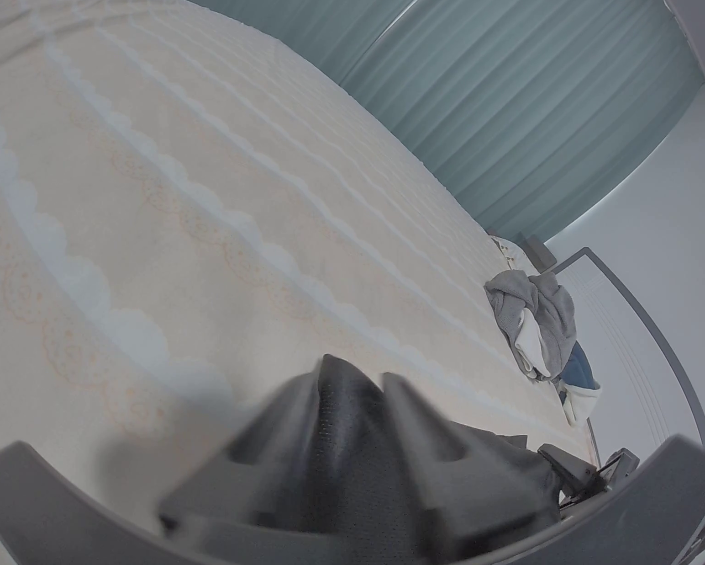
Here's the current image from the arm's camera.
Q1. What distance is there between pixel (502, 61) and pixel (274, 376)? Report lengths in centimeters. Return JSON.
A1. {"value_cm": 165.0}

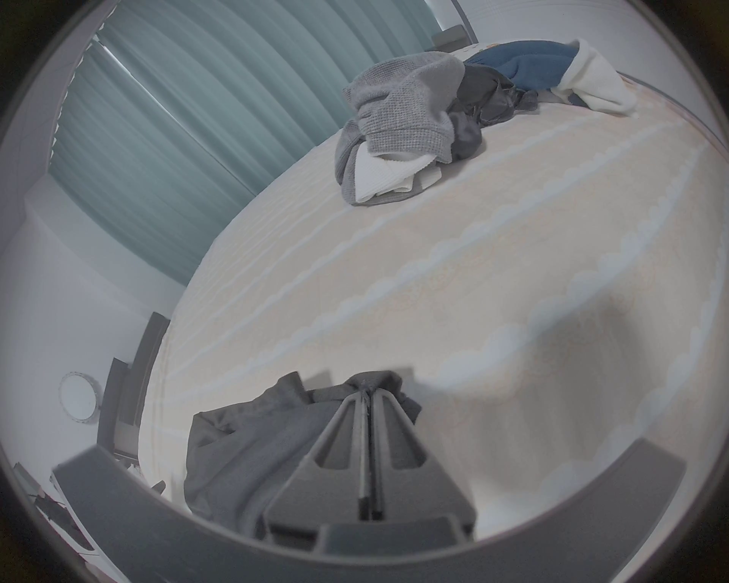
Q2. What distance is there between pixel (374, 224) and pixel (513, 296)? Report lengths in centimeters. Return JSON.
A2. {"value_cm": 14.6}

